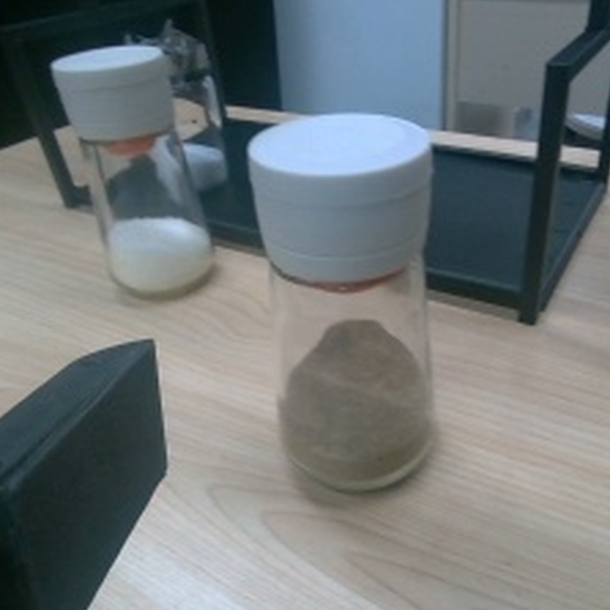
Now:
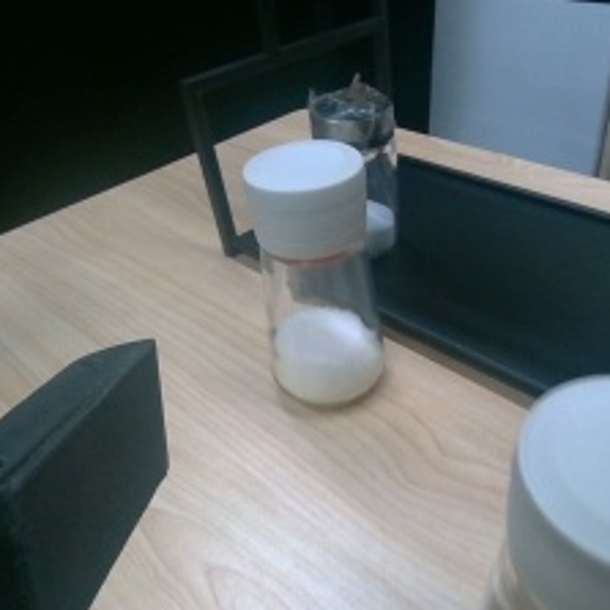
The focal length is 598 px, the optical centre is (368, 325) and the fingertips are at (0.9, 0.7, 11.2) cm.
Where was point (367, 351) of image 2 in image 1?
[199, 240]
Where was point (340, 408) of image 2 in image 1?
[175, 297]
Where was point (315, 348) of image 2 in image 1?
[150, 237]
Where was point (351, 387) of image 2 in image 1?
[183, 272]
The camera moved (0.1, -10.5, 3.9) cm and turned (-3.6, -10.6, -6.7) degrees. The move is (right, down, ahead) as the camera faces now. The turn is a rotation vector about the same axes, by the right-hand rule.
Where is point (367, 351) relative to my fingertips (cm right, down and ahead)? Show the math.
Match in image 1: (199, 240)
Lens distortion: small
With the camera's turn undone = (199, 240) rotated by (3.6, 10.6, 6.7) degrees = (325, 192)
Parallax in y = 192 − 351 = -159 px
Pixels from centre = 192 − 325 = -133 px
Depth = (focal length × move down − pixels from centre × move ahead) ÷ parallax = (598 × (-10.5) − (-133) × 3.9) ÷ (-159) = (-6279 − (-518.7)) ÷ (-159) = -5760.3 ÷ (-159) = 36.2 cm
Right of the camera = (x − centre x) × depth ÷ focal length = (367 − 368) × 36.2 ÷ 598 = -0.1 cm
Down from the camera = (y − centre y) × depth ÷ focal length = (351 − 325) × 36.2 ÷ 598 = 1.6 cm
From the fingertips = (right, down, depth) − fingertips = (-0.1, 1.6, 36.2) − (0.9, 0.7, 11.2) = (-1.0, 0.9, 25.0) cm
Between the fingers? no
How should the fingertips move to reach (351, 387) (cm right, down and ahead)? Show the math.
Match in image 1: (183, 272)
Lens distortion: small
With the camera's turn undone = (183, 272) rotated by (3.6, 10.6, 6.7) degrees = (307, 222)
Parallax in y = 222 − 387 = -165 px
Pixels from centre = 222 − 325 = -103 px
Depth = (focal length × move down − pixels from centre × move ahead) ÷ parallax = (598 × (-10.5) − (-103) × 3.9) ÷ (-165) = (-6279 − (-401.7)) ÷ (-165) = -5877.3 ÷ (-165) = 35.6 cm
Right of the camera = (x − centre x) × depth ÷ focal length = (351 − 368) × 35.6 ÷ 598 = -1.0 cm
Down from the camera = (y − centre y) × depth ÷ focal length = (387 − 325) × 35.6 ÷ 598 = 3.7 cm
From the fingertips = (right, down, depth) − fingertips = (-1.0, 3.7, 35.6) − (0.9, 0.7, 11.2) = (-1.9, 3.0, 24.4) cm
Between the fingers? no
